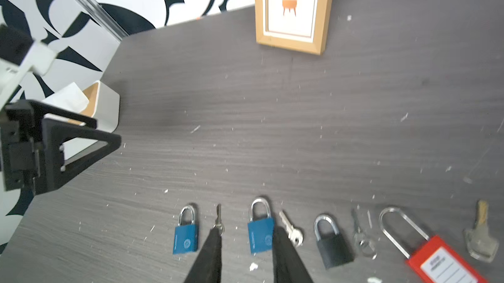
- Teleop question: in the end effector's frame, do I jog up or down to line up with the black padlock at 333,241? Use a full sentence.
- In the end effector's frame, the vertical direction toward the black padlock at 333,241 is down.
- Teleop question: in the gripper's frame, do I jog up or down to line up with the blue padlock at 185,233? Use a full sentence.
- For pointing at the blue padlock at 185,233, the required vertical shift in the gripper's own frame is down.
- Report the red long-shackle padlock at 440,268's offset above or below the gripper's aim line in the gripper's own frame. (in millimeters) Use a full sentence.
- The up/down offset of the red long-shackle padlock at 440,268 from the tool axis, in the gripper's frame, is 115 millimeters down.
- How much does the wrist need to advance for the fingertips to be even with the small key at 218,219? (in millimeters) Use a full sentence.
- The forward offset of the small key at 218,219 from the gripper's fingertips along the gripper's axis is 155 millimeters.
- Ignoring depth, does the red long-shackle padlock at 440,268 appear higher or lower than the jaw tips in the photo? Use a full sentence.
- In the photo, the red long-shackle padlock at 440,268 appears lower than the jaw tips.
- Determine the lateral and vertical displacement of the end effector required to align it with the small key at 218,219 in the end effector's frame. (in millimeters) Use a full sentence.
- Aligning the claw with the small key at 218,219 in gripper coordinates takes 42 millimeters left and 179 millimeters down.
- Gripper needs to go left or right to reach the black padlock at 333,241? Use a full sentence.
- The side of the gripper that the black padlock at 333,241 is on is the right.
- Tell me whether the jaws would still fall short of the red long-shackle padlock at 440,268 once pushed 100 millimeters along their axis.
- no
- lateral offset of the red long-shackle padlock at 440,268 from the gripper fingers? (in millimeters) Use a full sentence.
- The side offset from the fingertips to the red long-shackle padlock at 440,268 works out to 180 millimeters right.
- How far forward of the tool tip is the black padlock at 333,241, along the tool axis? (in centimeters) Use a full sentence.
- To be level with the black padlock at 333,241, the gripper must still advance 9.2 centimeters.
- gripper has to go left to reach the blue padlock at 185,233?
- yes
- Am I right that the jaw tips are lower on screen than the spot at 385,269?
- No.
